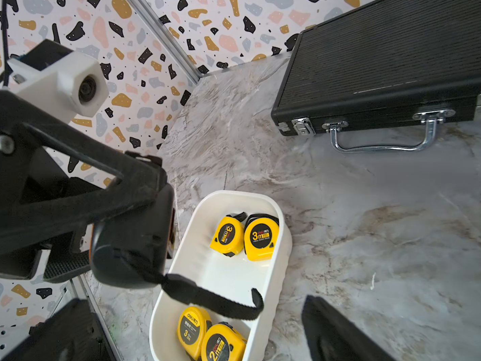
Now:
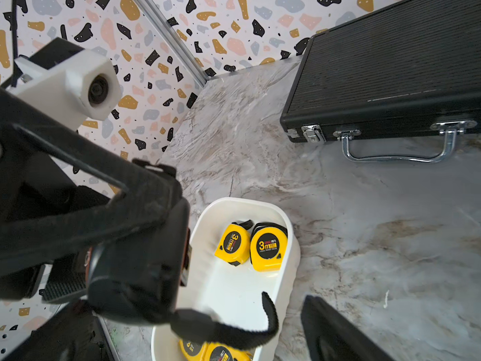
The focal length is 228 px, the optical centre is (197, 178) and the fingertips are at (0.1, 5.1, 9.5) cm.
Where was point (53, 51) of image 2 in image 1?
[44, 52]
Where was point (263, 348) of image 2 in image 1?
[257, 332]
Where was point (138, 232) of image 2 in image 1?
[132, 210]
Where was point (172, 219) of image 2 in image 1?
[160, 199]
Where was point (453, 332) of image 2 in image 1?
[433, 308]
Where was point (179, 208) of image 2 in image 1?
[165, 191]
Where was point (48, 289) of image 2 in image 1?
[49, 269]
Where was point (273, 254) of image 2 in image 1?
[266, 243]
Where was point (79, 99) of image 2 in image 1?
[70, 98]
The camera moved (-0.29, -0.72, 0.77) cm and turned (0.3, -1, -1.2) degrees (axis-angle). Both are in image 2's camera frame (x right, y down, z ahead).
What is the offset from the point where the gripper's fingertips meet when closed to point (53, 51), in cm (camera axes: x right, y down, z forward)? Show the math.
Match in image 1: (44, 52)
Lens distortion: small
Corrected for the turn = (44, 52) rotated by (-0.3, 1, 1.2) degrees = (53, 52)
Parallax in y = 52 - 51 = 1 px, too small to triangulate
Depth ≈ 14.0 cm
Right of the camera ≈ -8.8 cm
Down from the camera ≈ -7.3 cm
Offset = (right, down, depth) - fingertips = (-8.8, -7.3, 14.0) - (0.1, 5.1, 9.5) = (-8.9, -12.4, 4.5) cm
Would closing now pinch that exact spot? no
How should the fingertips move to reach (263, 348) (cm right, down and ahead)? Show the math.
Match in image 1: (257, 332)
Lens distortion: small
Corrected for the turn = (257, 332) rotated by (-0.3, 1, 1.2) degrees = (258, 336)
Parallax in y = 336 - 348 = -12 px
Pixels from centre = 336 - 178 = 158 px
Depth = (focal length * move down - pixels from centre * move ahead) / parallax = (228 * (-0.72) - 158 * 0.77) / (-12) = (-164.16 - 121.66) / (-12) = -285.82 / (-12) = 23.8 cm
Right of the camera ≈ 6.9 cm
Down from the camera ≈ 16.5 cm
Offset = (right, down, depth) - fingertips = (6.9, 16.5, 23.8) - (0.1, 5.1, 9.5) = (6.8, 11.4, 14.3) cm
Would closing now pinch that exact spot? no
